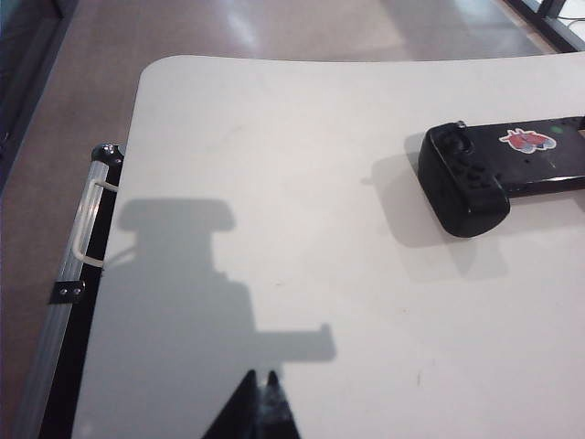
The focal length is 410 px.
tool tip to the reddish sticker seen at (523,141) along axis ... 12.2 in
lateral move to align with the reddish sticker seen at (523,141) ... right by 8.3 in
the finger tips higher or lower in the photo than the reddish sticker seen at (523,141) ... lower
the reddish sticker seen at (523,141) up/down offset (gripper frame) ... down by 1.7 in
